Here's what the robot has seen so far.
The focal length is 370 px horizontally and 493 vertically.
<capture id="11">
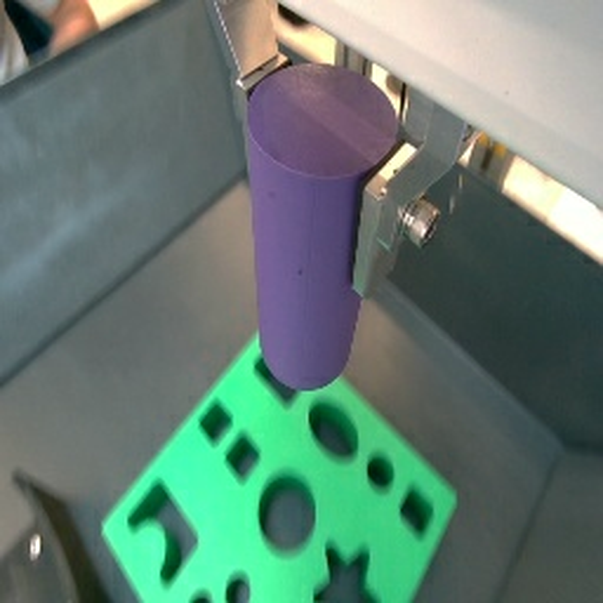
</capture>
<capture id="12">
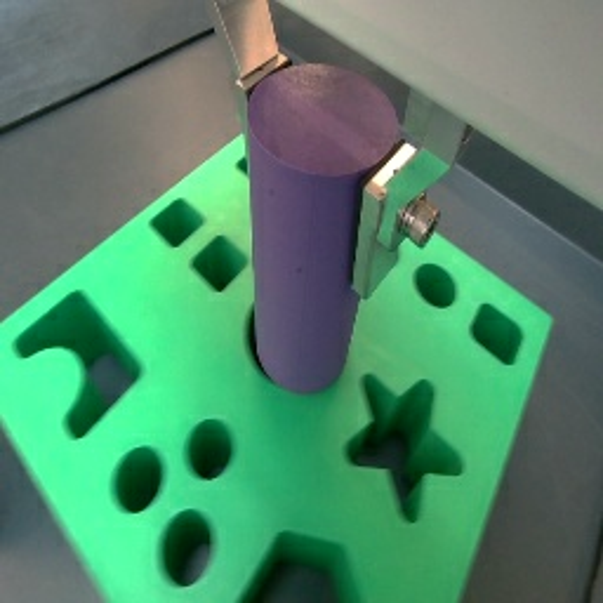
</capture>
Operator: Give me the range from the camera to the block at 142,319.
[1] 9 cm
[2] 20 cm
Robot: 2
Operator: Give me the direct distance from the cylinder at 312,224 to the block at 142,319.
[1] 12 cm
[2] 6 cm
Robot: 1
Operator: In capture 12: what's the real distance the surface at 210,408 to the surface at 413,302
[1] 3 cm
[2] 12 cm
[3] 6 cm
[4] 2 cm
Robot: 2
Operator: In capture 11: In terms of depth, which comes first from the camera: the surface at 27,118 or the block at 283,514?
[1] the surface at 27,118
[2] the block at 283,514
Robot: 2
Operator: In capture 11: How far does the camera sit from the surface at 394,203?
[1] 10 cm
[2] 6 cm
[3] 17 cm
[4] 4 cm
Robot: 1
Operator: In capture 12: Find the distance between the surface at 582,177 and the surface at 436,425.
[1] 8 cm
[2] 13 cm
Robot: 2
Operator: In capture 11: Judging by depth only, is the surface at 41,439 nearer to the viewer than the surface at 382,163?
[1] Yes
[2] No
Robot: 2
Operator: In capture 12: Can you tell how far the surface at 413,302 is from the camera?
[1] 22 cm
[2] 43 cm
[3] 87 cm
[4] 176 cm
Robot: 1
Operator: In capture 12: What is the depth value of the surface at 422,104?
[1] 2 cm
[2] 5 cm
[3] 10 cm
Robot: 3
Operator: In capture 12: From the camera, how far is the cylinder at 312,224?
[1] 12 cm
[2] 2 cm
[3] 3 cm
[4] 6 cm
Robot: 1
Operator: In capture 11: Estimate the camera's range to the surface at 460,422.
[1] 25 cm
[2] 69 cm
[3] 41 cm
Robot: 3
